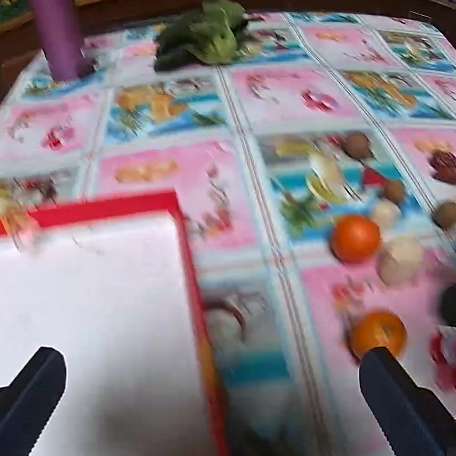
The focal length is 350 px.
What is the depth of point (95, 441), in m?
0.155
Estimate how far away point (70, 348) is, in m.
0.188
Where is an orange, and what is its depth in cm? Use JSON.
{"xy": [356, 237], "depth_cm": 20.2}
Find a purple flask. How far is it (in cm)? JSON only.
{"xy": [57, 27], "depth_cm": 36.1}
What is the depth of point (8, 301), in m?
0.207
